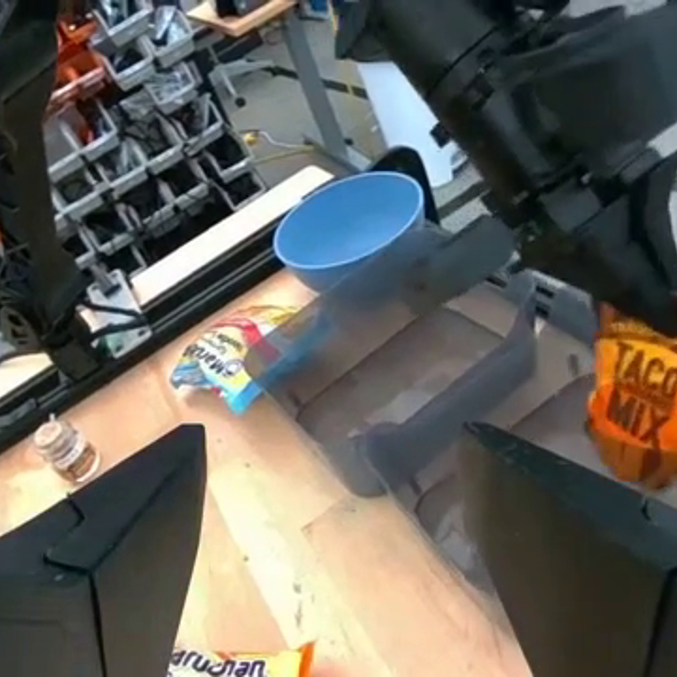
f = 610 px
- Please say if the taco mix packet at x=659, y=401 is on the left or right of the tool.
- Right, judging by the image.
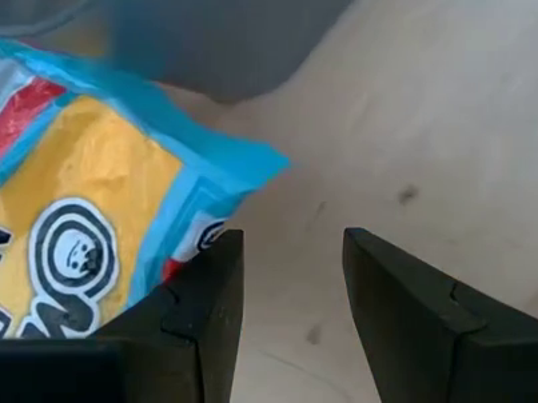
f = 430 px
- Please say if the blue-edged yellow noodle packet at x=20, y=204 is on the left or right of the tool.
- Left, judging by the image.
